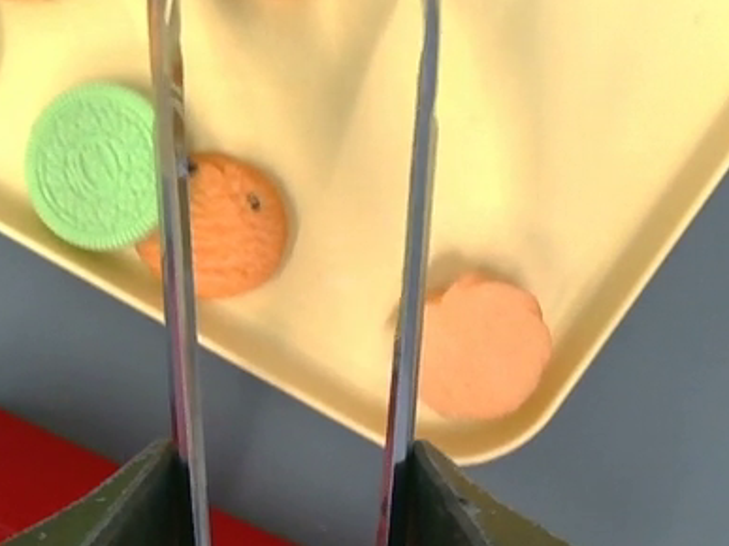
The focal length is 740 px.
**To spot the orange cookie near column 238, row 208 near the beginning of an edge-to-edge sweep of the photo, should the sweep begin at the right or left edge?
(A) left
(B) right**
A

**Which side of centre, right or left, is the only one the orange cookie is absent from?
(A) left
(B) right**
B

